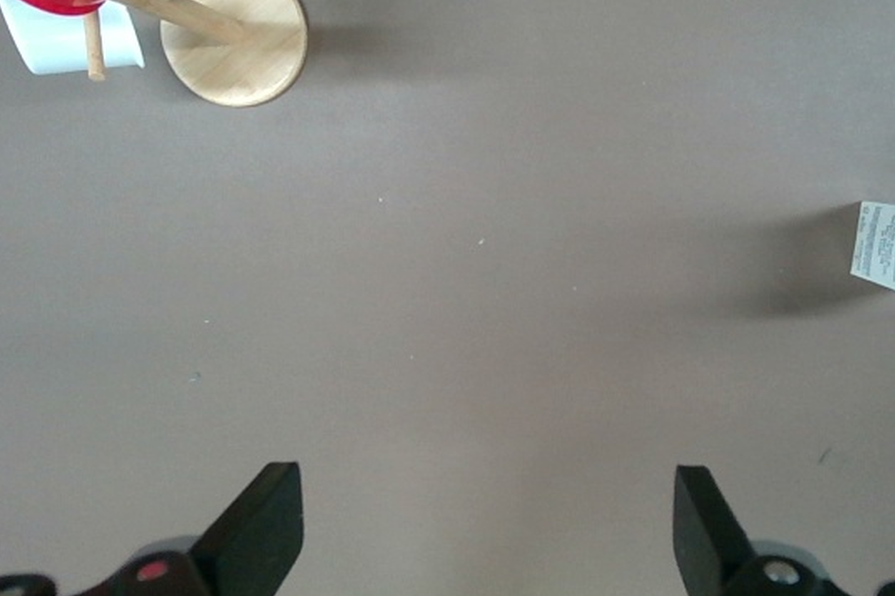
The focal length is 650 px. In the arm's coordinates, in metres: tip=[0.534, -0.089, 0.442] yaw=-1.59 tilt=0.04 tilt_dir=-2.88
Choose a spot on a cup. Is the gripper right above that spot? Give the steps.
Cup: pixel (49, 40)
Where the gripper would land: (511, 265)
Offset right in the picture: about -0.290 m
Offset up in the picture: about 0.175 m
Picture right, in the arm's axes = (cos(yaw), sin(yaw)) = (cos(-1.59), sin(-1.59)) = (-0.019, -1.000)
Picture up, in the arm's axes = (-sin(yaw), cos(yaw)) = (1.000, -0.019)
Move = offset right * picture right + offset up * picture up = -0.290 * (-0.019, -1.000) + 0.175 * (1.000, -0.019) = (0.181, 0.287) m
Target = tip + move = (0.534, -0.089) + (0.181, 0.287) = (0.715, 0.198) m
Length of the move = sqrt(0.181^2 + 0.287^2) = 0.339 m
Lined up (within 0.02 m)? 0.339 >= 0.02, so no
